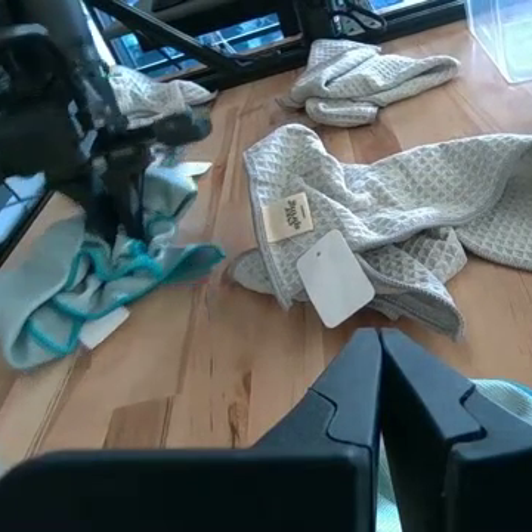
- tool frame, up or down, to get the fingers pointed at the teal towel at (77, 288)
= down
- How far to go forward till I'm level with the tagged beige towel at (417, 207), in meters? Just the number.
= 0.213
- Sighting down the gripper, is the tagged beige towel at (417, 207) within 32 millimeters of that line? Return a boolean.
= false
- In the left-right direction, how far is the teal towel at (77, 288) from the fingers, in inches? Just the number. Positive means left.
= +8.1
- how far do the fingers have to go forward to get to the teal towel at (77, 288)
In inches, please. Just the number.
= 9.1
